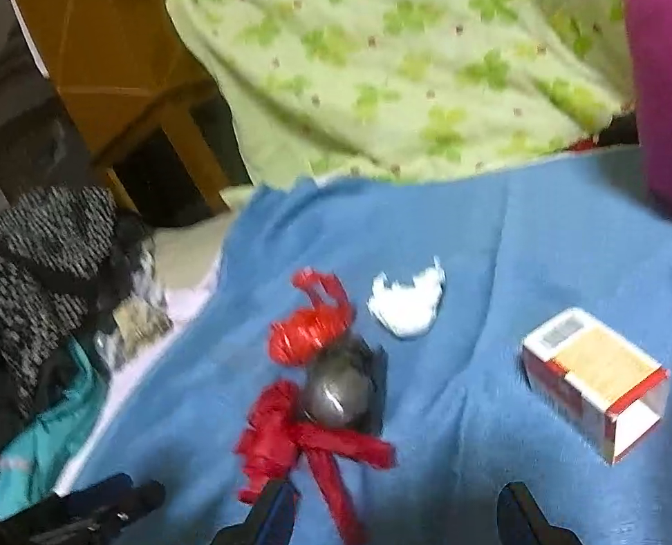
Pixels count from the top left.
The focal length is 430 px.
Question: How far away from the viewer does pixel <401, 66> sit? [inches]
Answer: About 34.5 in.

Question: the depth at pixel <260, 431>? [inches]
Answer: About 12.0 in from the camera.

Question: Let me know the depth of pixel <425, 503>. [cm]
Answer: Close to 21.2 cm.

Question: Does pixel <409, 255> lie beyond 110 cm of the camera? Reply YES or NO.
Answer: NO

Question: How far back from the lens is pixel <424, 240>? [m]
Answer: Roughly 0.529 m.

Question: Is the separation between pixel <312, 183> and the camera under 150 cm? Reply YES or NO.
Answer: YES

